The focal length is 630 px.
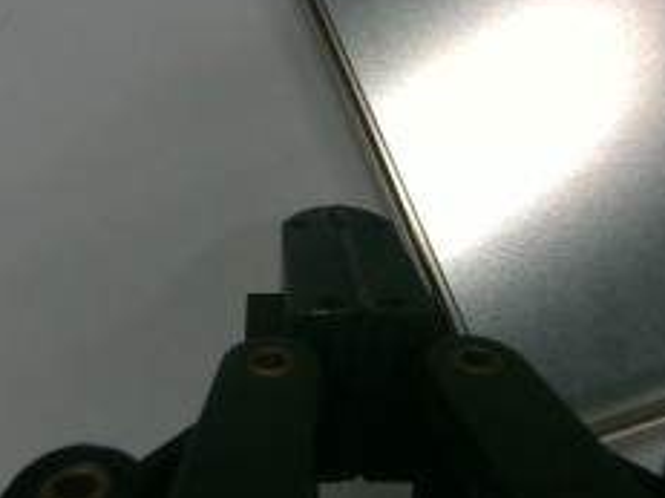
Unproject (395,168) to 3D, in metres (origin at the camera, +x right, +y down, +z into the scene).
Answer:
(0.012, -0.015, 0.120)

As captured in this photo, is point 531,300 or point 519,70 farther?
point 519,70

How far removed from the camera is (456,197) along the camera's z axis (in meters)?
0.11

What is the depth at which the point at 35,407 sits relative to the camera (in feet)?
0.37

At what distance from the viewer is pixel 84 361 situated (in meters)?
0.12

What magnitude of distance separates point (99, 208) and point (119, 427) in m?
0.04

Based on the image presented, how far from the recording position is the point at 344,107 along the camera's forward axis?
0.13 meters

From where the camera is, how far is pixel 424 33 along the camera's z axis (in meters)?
0.13

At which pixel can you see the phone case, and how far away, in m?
(565, 113), 0.125 m

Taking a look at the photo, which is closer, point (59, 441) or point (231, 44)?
point (59, 441)

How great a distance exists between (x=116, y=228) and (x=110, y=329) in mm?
20

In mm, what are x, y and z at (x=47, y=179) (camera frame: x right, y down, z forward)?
(-60, -15, 127)

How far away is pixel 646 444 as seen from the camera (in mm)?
97

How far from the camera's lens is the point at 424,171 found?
0.12 m

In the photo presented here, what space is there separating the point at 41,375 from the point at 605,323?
0.10 meters

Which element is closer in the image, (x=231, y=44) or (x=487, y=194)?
(x=487, y=194)

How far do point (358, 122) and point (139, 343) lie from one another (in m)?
0.06

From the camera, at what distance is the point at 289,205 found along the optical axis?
12.2 centimetres
